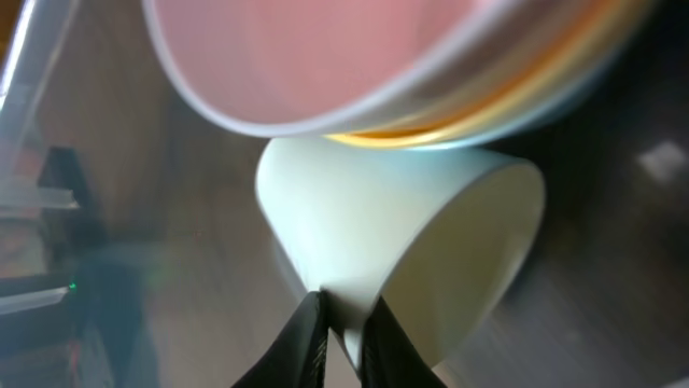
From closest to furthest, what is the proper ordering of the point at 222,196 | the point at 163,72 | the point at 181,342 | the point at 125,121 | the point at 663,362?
1. the point at 663,362
2. the point at 222,196
3. the point at 181,342
4. the point at 163,72
5. the point at 125,121

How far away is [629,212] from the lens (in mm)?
120

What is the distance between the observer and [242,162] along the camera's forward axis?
237mm

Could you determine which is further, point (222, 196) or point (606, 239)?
point (222, 196)

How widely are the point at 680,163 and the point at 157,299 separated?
33.5cm

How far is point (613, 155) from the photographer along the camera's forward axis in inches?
4.84

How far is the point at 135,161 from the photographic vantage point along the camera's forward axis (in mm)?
327

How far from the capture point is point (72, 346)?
355 mm

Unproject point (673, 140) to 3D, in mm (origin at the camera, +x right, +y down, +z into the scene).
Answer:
(109, -17, 114)

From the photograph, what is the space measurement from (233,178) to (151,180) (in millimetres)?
113

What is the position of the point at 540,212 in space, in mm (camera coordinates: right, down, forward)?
(76, 8, 132)

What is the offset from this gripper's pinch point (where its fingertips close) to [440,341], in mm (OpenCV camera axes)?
(38, 21, 37)

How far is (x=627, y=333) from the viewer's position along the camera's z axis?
0.389ft

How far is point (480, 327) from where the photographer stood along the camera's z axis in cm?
14.6

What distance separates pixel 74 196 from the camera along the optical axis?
0.41 metres

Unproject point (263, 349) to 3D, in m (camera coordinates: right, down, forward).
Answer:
(-0.049, 0.099, 0.218)

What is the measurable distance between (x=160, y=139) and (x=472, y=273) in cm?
27.5

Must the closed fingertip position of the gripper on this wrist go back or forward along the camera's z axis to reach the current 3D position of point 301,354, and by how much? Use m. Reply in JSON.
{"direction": "back", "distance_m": 0.028}

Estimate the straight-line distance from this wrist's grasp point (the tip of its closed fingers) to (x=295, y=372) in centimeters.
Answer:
3.5

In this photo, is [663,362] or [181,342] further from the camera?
[181,342]

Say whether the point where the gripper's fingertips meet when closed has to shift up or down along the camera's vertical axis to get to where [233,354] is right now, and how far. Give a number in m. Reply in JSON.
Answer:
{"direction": "down", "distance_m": 0.074}

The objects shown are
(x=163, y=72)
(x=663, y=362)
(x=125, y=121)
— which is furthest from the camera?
(x=125, y=121)

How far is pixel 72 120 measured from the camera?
0.43m

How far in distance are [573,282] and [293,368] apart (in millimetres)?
115

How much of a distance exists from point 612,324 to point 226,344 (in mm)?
218
